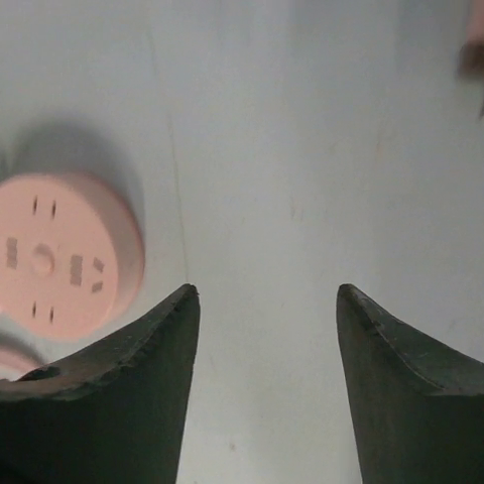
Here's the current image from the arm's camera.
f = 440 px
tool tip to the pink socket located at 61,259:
0.16m.
